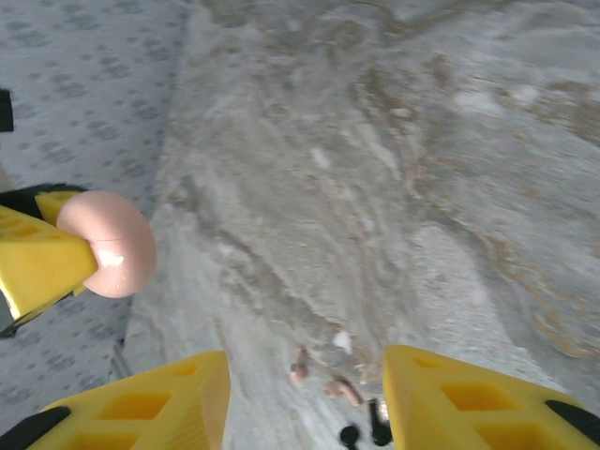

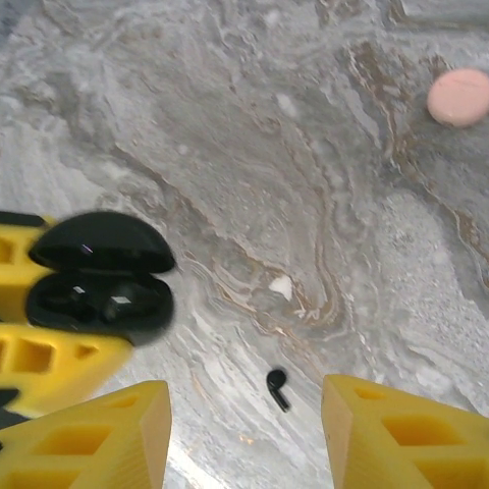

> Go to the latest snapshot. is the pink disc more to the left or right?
right
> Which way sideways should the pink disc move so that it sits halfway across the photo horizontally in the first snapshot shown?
right
